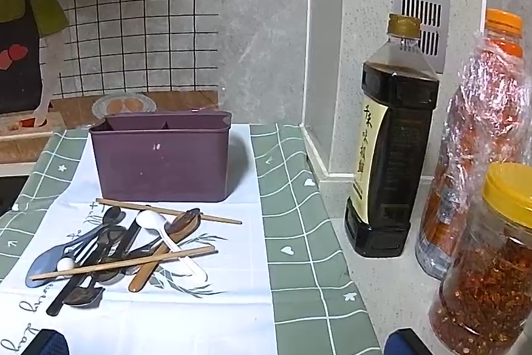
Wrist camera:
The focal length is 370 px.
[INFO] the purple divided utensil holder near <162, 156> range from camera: 18.7 in
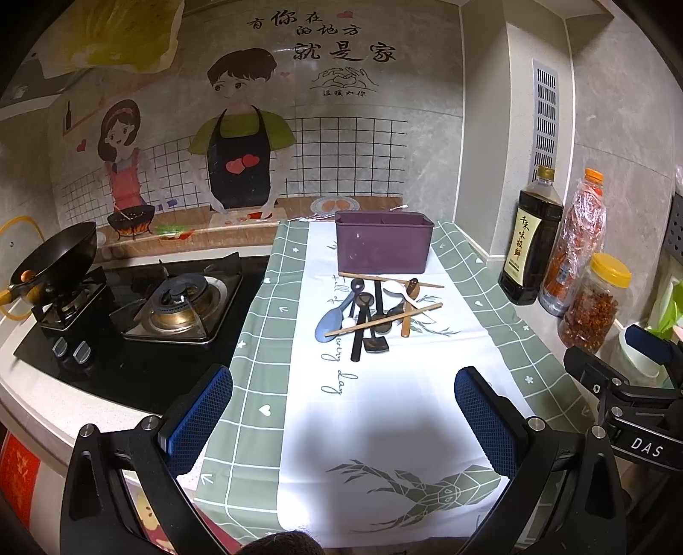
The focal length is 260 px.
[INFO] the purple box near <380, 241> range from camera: 18.8 in
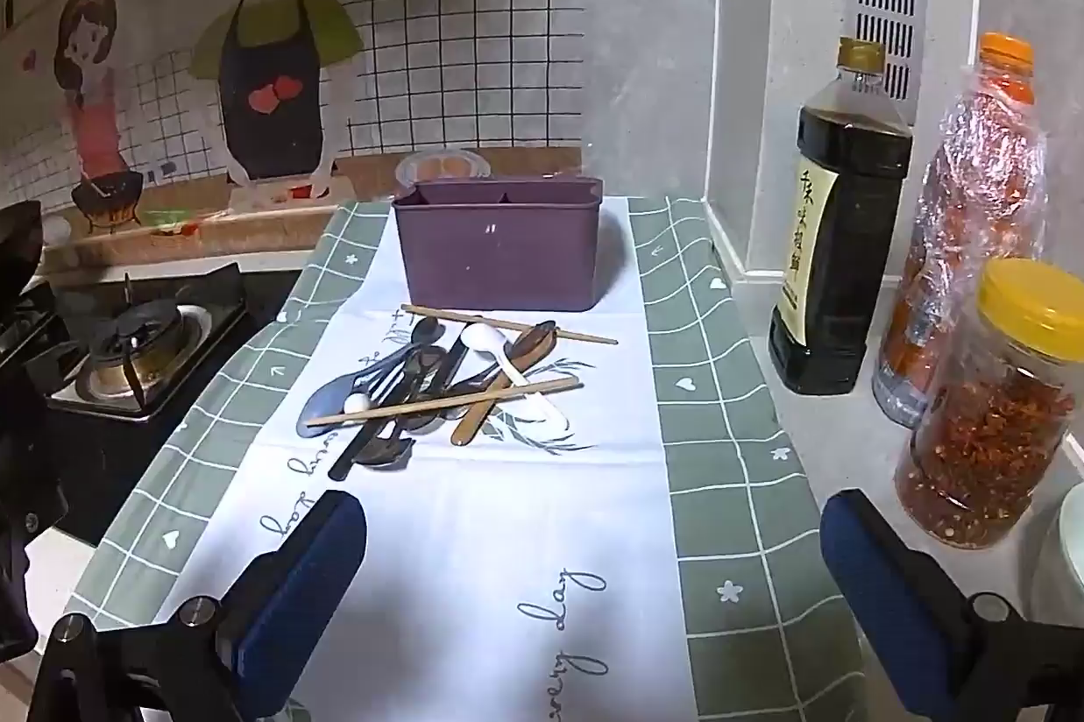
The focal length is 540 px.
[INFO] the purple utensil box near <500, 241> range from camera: 18.2 in
